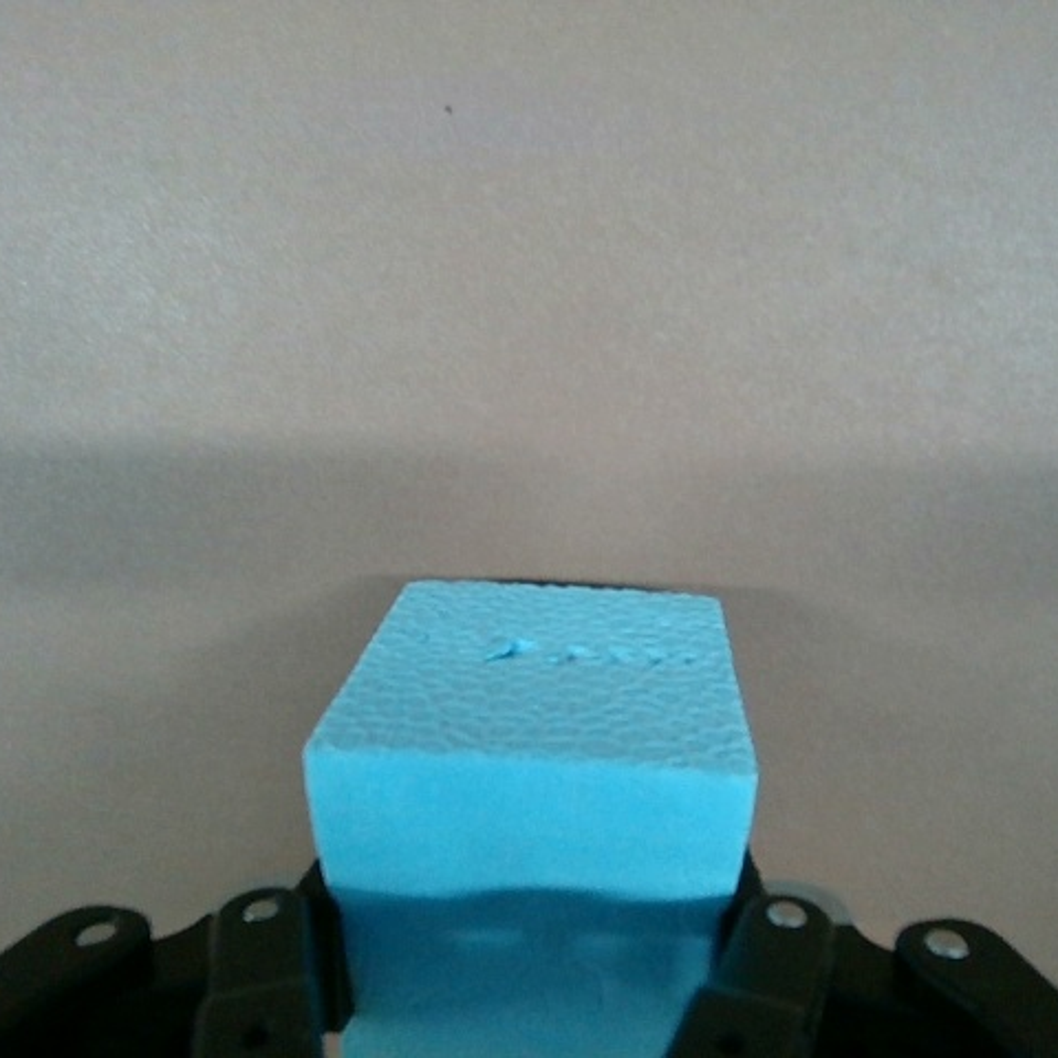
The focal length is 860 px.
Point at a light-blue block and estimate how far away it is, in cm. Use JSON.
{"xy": [532, 754], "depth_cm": 10.8}
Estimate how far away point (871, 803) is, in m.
0.19
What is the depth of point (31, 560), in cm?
18.2
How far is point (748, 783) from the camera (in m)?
0.11
